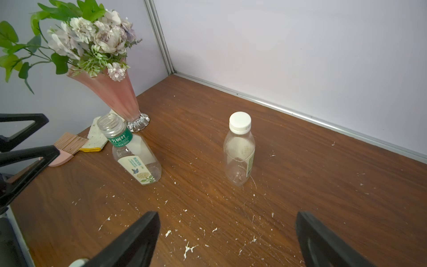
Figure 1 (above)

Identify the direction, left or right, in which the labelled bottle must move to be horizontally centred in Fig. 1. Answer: Right.
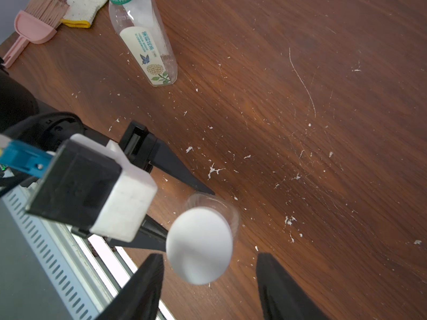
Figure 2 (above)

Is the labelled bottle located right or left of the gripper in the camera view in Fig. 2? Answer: Left.
